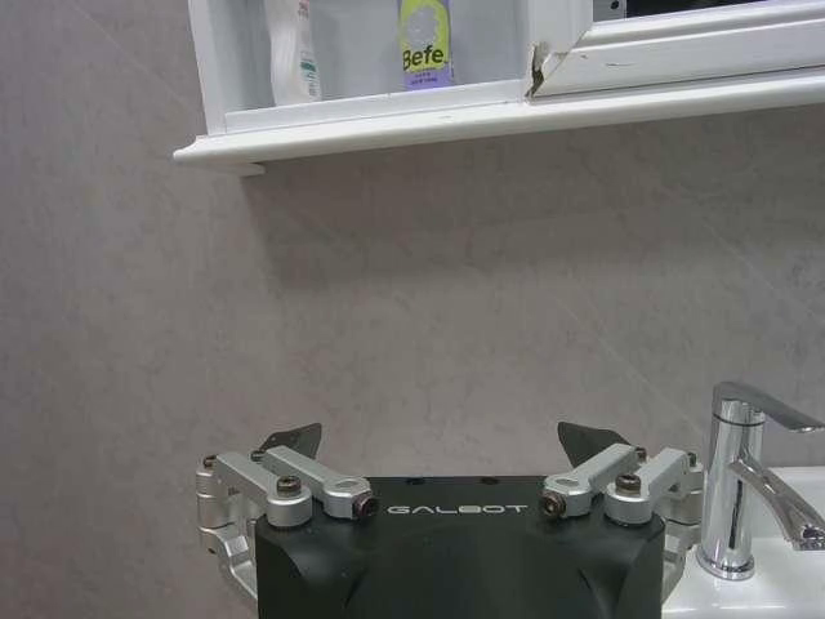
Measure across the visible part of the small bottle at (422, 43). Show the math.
Real span ~ 4.2 cm
Edge pixels: (400, 45), (450, 42)
Apparent span = sqrt((450 - 400)**2 + (45 - 42)**2) = 50 px
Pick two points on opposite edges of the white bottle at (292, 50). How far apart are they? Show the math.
Real span ~ 3.5 cm
Edge pixels: (271, 53), (312, 49)
Apparent span = sqrt((312 - 271)**2 + (53 - 49)**2) = 41 px
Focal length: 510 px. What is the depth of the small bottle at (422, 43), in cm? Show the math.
Distance = focal length * real span / apparent span = 510 * 4.2 / 50 = 42.8 cm
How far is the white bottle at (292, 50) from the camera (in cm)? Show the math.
Distance = focal length * real span / apparent span = 510 * 3.5 / 41 = 43.5 cm
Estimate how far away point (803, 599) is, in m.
0.454
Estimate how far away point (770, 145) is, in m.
0.481
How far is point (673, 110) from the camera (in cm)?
38.4
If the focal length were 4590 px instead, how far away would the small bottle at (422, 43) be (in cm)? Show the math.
Distance = focal length * real span / apparent span = 4590 * 4.2 / 50 = 385.6 cm
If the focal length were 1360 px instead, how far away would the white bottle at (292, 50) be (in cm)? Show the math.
Distance = focal length * real span / apparent span = 1360 * 3.5 / 41 = 116.1 cm
